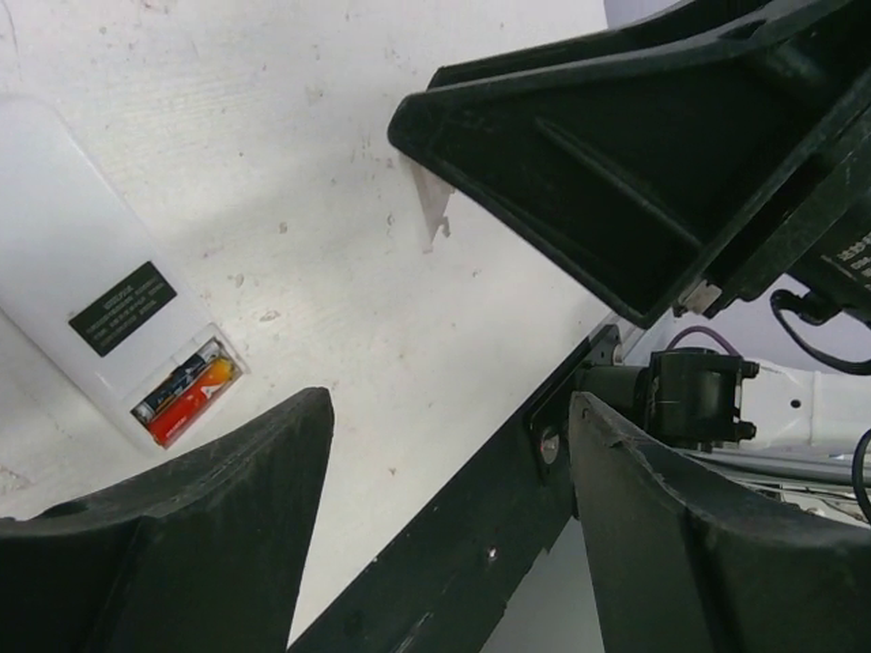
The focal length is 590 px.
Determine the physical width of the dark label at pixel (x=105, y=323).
1.6 centimetres
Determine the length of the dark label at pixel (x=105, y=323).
3.5 centimetres
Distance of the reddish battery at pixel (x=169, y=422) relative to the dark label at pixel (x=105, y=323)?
4.7 centimetres
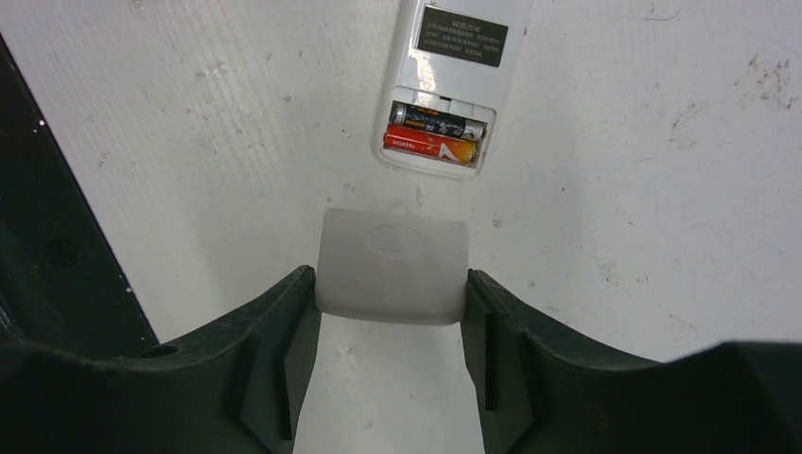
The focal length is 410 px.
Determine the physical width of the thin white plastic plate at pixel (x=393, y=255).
4.7 centimetres
